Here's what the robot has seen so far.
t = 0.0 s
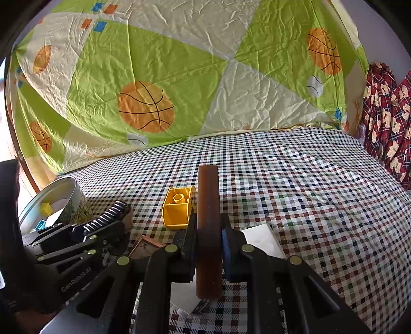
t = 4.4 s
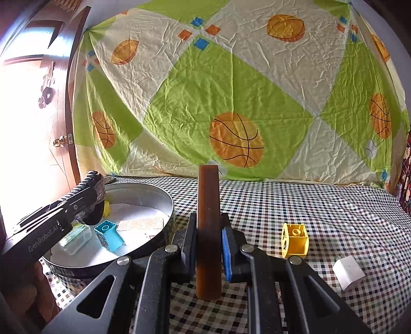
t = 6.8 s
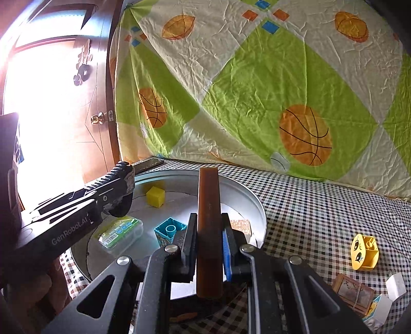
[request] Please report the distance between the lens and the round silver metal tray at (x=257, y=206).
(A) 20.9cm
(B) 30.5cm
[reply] (A) 20.9cm
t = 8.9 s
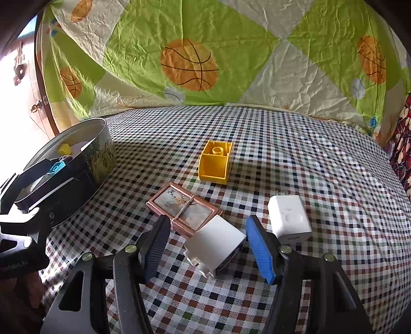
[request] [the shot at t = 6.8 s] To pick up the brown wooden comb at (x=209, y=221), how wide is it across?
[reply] 1.6cm
